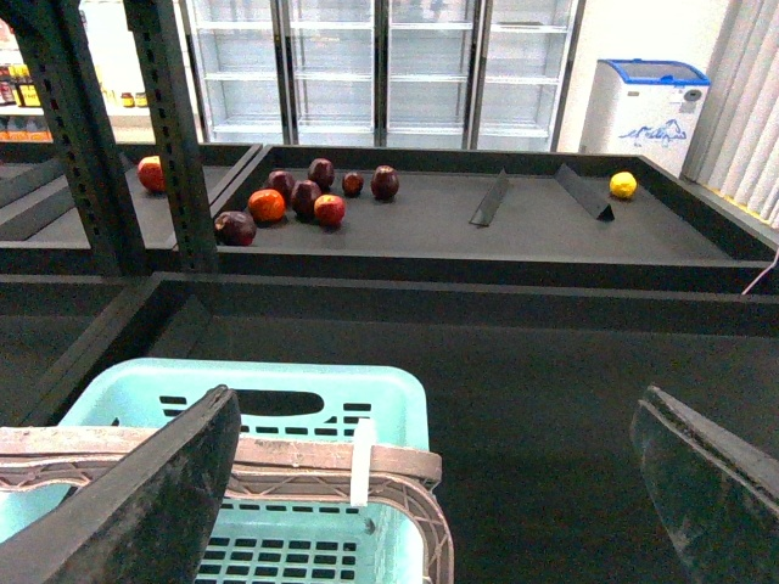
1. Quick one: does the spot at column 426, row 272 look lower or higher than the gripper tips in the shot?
higher
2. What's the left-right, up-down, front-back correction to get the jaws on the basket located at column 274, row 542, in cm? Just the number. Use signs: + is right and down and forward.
(-12.1, 37.5, 21.2)
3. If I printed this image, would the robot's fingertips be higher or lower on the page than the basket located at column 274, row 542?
higher
